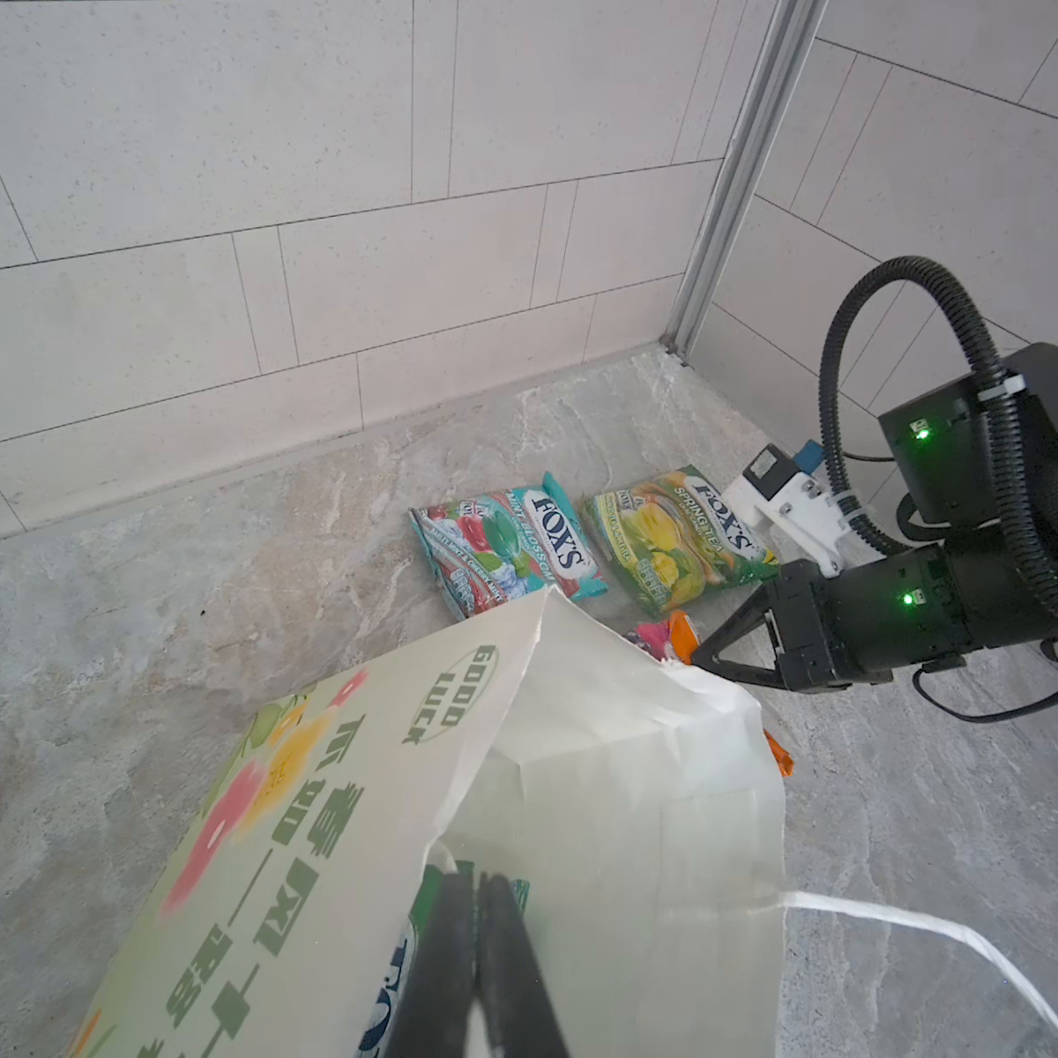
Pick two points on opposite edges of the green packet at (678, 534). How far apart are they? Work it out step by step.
Real span ≈ 12.1 cm
Endpoints: (659, 476), (699, 595)
Apparent span = sqrt((699 - 659)^2 + (595 - 476)^2) = 126 px
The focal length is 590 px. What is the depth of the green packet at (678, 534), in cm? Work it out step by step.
Distance = focal length * real span / apparent span = 590 * 12.1 / 126 = 56.7 cm
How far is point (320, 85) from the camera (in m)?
0.437
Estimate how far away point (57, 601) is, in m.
0.478
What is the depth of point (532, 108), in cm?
52.8
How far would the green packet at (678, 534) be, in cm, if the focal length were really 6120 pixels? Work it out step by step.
Distance = focal length * real span / apparent span = 6120 * 12.1 / 126 = 587.7 cm
